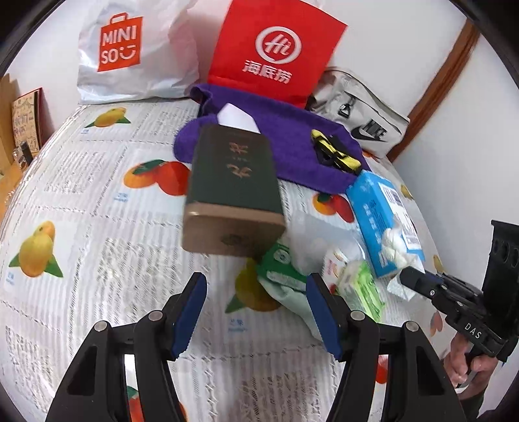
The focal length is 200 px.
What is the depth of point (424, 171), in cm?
53.5
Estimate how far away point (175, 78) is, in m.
0.262
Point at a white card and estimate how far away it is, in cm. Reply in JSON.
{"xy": [236, 118], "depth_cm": 24.3}
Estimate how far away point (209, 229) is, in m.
0.144
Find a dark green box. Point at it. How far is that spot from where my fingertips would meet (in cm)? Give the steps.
Where the fingertips would meet: pixel (256, 277), depth ≈ 13.1 cm
Dark green box: pixel (234, 181), depth ≈ 15.4 cm
Forward = object depth − fingertip depth = 15.4 − 13.1 = 2.3 cm
Right of the fingertips ≈ -1.7 cm
Down from the fingertips ≈ -6.9 cm
Distance = √(forward² + right² + down²) = √(2.3² + (-1.7)² + (-6.9)²) = 7.5 cm
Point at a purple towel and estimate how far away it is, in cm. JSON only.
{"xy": [292, 146], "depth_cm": 33.0}
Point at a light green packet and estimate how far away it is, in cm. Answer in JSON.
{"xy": [360, 286], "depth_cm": 15.8}
